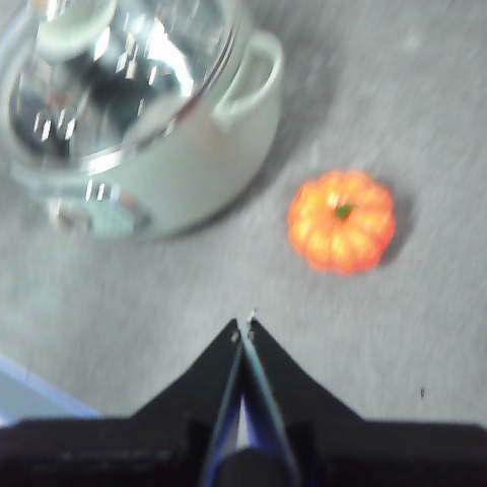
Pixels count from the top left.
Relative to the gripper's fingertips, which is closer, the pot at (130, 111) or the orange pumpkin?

the orange pumpkin

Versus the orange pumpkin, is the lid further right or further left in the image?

left

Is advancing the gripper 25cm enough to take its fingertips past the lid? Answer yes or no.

no

